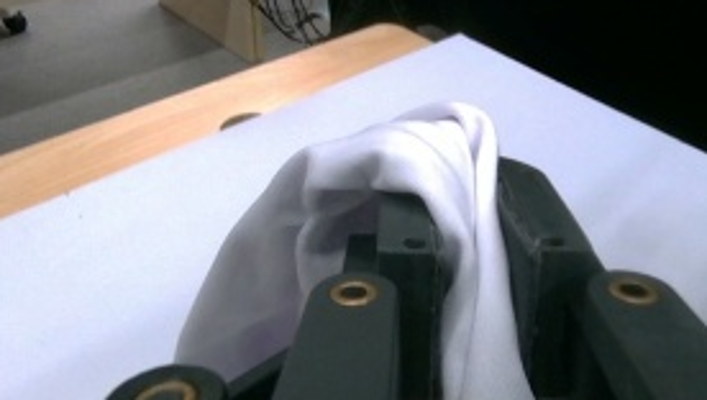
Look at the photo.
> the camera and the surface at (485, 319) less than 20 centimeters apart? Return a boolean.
true
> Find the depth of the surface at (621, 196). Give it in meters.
0.397 meters
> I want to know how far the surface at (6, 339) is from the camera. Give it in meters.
0.296 meters
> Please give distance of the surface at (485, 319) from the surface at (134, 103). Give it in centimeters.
160.2 centimeters
